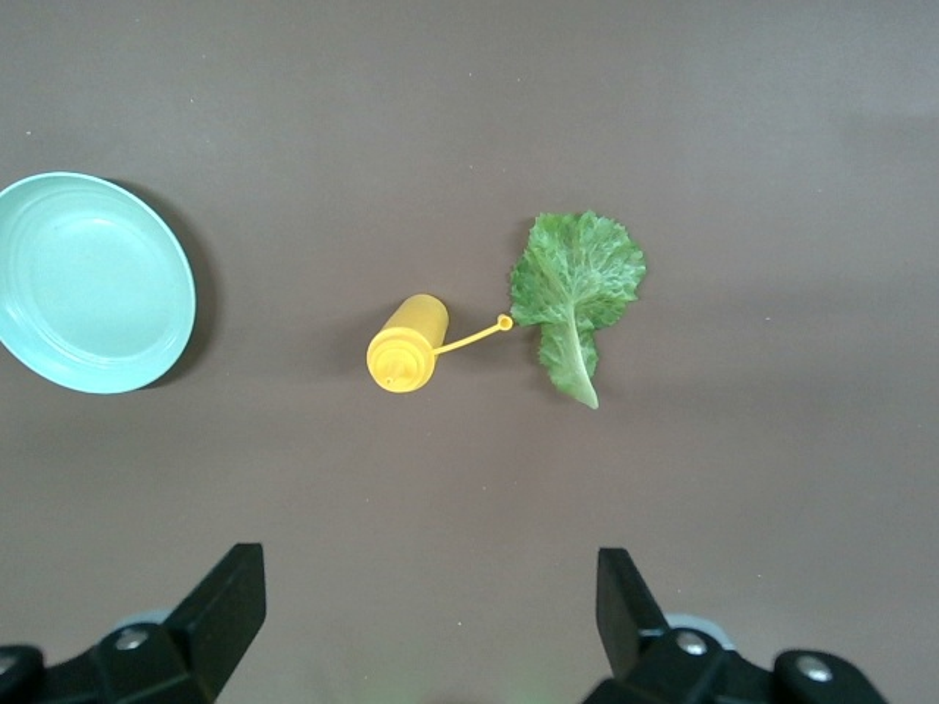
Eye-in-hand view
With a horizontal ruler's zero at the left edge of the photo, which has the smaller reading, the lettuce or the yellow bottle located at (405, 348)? the yellow bottle
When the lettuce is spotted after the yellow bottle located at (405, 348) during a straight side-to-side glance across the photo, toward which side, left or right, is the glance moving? right
